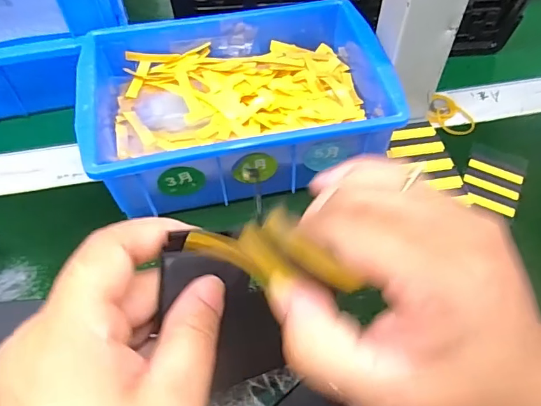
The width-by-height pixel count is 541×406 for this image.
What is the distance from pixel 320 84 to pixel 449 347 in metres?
0.240

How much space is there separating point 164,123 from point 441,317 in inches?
9.27

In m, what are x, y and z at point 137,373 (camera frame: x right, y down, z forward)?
(-0.042, 0.053, 0.143)

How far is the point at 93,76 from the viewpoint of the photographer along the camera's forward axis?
296mm

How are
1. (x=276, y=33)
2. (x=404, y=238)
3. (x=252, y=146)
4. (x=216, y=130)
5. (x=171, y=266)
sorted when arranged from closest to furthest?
1. (x=404, y=238)
2. (x=171, y=266)
3. (x=252, y=146)
4. (x=216, y=130)
5. (x=276, y=33)

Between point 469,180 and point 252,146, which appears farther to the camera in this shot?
point 469,180

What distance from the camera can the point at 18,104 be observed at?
36.3 centimetres

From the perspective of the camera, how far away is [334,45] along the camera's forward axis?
368 millimetres

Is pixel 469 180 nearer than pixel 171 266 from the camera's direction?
No

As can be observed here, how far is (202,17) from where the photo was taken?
341 mm

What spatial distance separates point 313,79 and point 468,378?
246 mm

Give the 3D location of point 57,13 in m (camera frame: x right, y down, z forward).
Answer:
(-0.144, -0.128, 0.314)

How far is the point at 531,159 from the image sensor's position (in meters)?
0.333

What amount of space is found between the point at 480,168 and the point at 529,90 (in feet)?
0.385

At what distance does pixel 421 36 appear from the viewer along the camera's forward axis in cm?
28.9

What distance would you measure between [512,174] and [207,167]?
22.5 centimetres

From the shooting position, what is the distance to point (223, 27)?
1.123 feet

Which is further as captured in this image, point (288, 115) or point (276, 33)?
point (276, 33)

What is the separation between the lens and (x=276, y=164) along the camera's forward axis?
290mm

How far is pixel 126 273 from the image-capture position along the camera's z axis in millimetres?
156

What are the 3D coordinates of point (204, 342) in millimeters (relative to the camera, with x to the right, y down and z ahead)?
(-23, 49, 159)

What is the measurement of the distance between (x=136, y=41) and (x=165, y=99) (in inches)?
2.27

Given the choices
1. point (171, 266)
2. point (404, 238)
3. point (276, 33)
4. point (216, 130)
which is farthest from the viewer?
point (276, 33)
